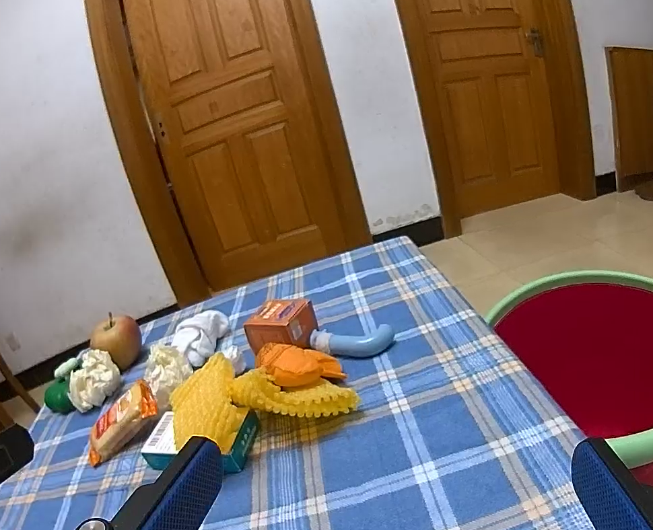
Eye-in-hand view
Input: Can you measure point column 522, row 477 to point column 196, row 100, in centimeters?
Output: 210.6
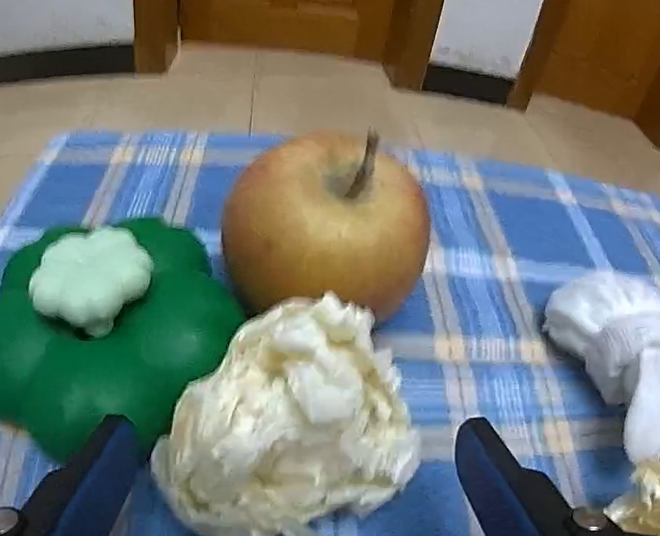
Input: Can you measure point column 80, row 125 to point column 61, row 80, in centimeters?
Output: 38.0
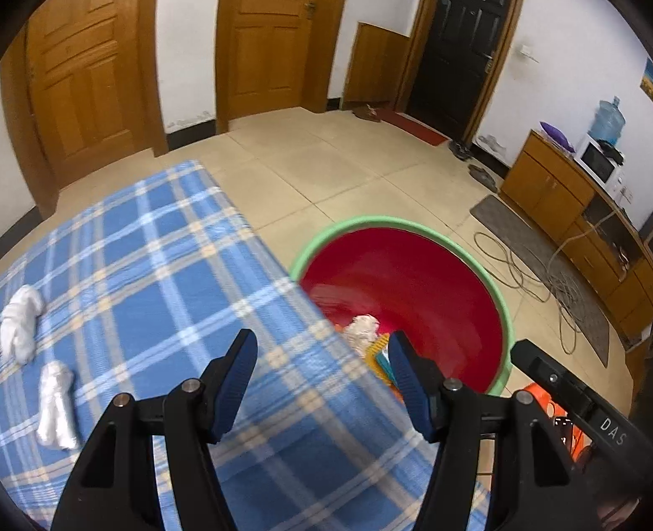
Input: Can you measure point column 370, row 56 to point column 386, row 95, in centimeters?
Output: 56.0
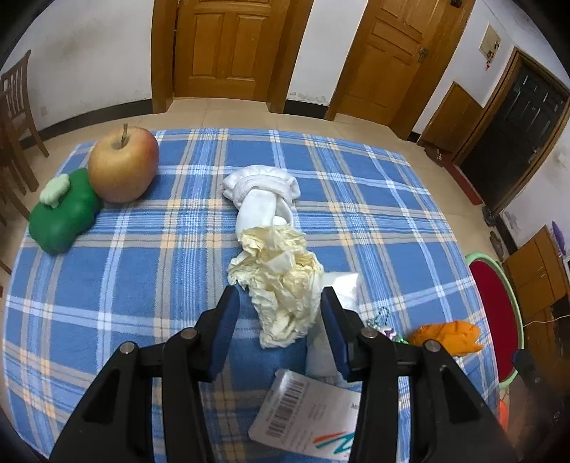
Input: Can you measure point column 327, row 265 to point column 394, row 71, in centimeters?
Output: 219.0
